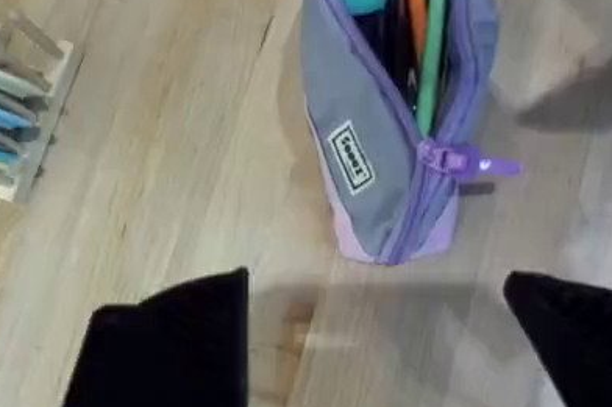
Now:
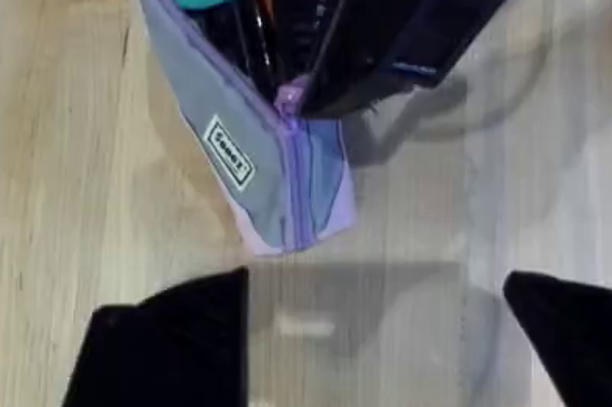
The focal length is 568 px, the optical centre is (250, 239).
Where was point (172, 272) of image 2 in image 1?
[265, 255]
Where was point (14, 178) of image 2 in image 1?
[137, 136]
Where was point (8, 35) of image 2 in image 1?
[159, 3]
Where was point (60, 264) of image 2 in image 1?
[162, 223]
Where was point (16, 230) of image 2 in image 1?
[129, 183]
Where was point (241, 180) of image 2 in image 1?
[356, 185]
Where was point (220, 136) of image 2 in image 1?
[347, 140]
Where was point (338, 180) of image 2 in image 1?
[449, 200]
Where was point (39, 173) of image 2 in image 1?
[161, 136]
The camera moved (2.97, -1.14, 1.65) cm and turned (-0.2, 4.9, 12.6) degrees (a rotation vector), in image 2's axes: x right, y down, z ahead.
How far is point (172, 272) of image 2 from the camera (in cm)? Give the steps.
Match in image 1: (265, 255)
Lens distortion: small
Corrected for the turn = (265, 255) rotated by (0.2, -4.9, -12.6) degrees = (220, 255)
Disparity in x = 220 - 172 = 48 px
Pixels from centre = 220 - 250 = -30 px
Depth = (focal length * move right - pixels from centre * move ahead) / disparity = (568 * 2.97 - (-30) * 1.65) / 48 = (1686.96 - (-49.5)) / 48 = 1736.46 / 48 = 36.2 cm
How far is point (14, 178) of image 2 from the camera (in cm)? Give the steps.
Match in image 1: (137, 136)
Lens distortion: small
Corrected for the turn = (137, 136) rotated by (0.2, -4.9, -12.6) degrees = (65, 165)
Disparity in x = 65 - 14 = 51 px
Pixels from centre = 65 - 250 = -185 px
Depth = (focal length * move right - pixels from centre * move ahead) / disparity = (568 * 2.97 - (-185) * 1.65) / 51 = (1686.96 - (-305.25)) / 51 = 1992.21 / 51 = 39.1 cm
